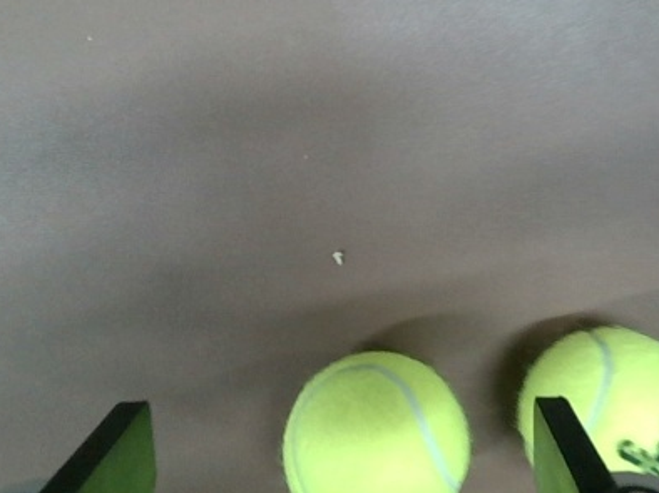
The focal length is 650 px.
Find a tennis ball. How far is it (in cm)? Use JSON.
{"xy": [377, 445], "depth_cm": 21.4}
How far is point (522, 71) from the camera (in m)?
0.245
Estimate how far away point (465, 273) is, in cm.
26.1
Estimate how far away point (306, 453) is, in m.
0.219
